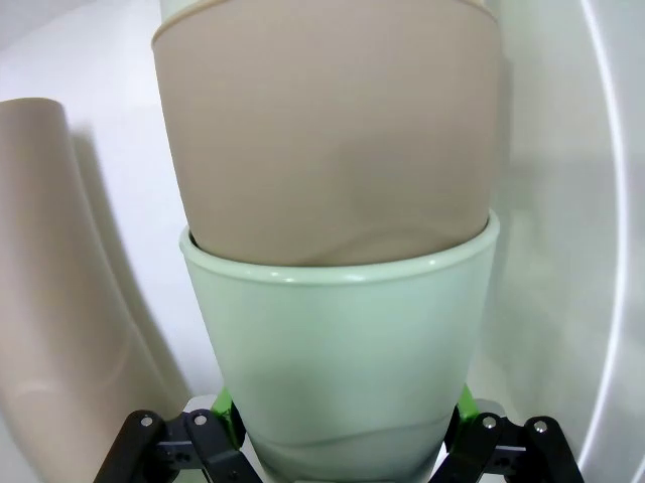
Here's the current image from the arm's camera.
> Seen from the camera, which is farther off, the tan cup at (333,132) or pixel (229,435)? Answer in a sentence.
Comparing pixel (229,435) and the tan cup at (333,132), the more distant object is pixel (229,435).
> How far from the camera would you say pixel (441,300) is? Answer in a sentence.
The camera is separated from pixel (441,300) by 6.1 centimeters.
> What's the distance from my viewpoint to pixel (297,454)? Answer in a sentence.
The range from the camera to pixel (297,454) is 8.1 centimeters.
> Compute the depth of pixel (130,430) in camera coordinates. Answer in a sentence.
The distance between the lens and pixel (130,430) is 8.3 centimeters.
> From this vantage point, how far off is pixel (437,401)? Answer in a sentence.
The distance between the lens and pixel (437,401) is 7.6 centimeters.
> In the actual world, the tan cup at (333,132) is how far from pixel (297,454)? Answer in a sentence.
The estimated distance from pixel (297,454) to the tan cup at (333,132) is 7.4 centimeters.
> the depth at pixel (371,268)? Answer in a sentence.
The scene depth at pixel (371,268) is 5.7 centimeters.
